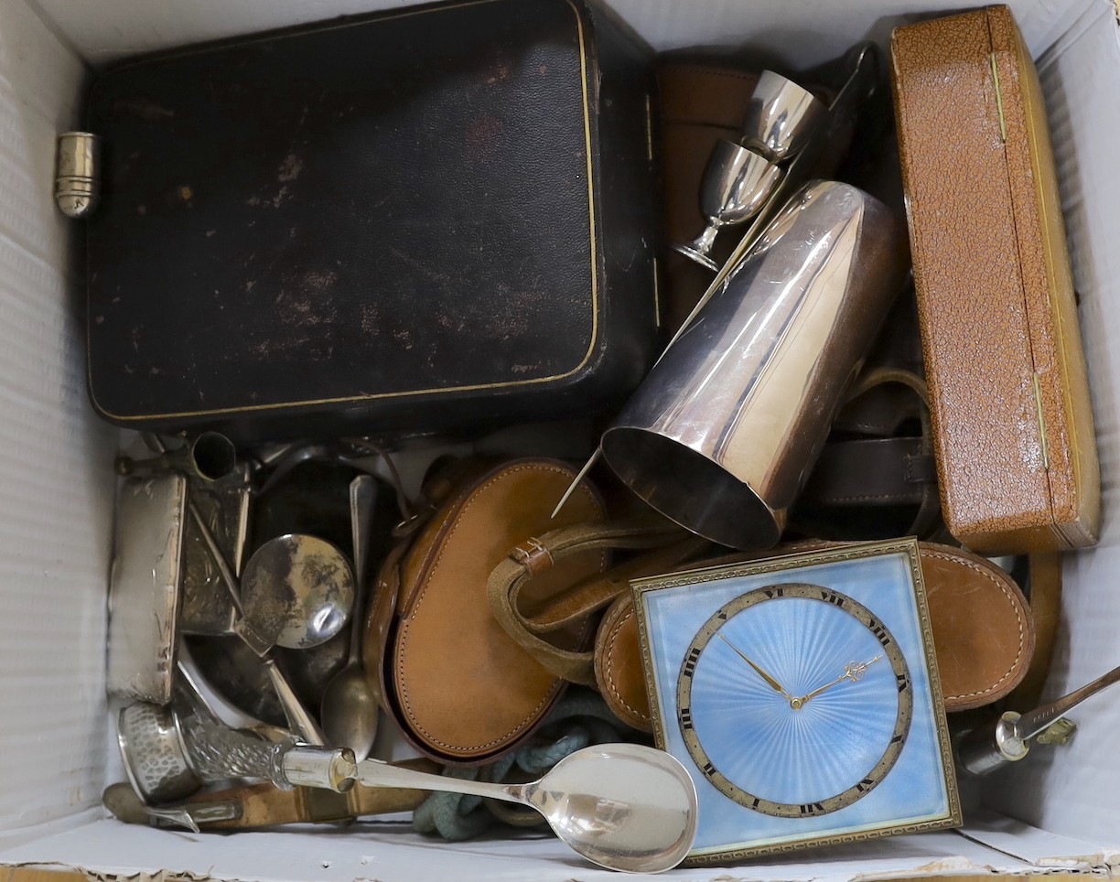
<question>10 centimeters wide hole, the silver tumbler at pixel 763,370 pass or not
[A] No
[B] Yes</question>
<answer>B</answer>
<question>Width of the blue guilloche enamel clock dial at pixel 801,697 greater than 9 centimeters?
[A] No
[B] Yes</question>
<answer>B</answer>
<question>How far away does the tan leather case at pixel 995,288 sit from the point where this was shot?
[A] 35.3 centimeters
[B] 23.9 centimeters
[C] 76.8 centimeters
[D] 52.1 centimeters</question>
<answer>D</answer>
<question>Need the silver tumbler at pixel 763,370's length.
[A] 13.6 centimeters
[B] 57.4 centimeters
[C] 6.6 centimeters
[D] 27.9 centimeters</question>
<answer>A</answer>
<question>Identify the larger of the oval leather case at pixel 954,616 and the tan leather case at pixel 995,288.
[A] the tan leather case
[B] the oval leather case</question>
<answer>A</answer>
